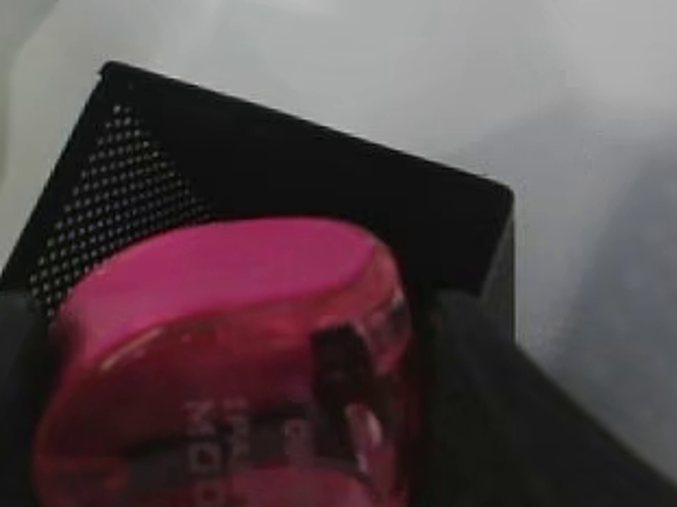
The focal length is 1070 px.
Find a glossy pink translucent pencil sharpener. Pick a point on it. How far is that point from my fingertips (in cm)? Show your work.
Where the fingertips would meet: pixel (226, 324), depth ≈ 12.1 cm
Glossy pink translucent pencil sharpener: pixel (225, 436), depth ≈ 10.8 cm
Forward = object depth - fingertip depth = 10.8 - 12.1 = -1.3 cm
Right of the fingertips ≈ 0.0 cm
Down from the fingertips ≈ 0.8 cm
Distance = √(forward² + right² + down²) = √((-1.3)² + 0.0² + 0.8²) = 1.5 cm
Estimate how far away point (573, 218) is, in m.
0.261
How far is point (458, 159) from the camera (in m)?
0.274
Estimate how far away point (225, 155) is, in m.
0.177
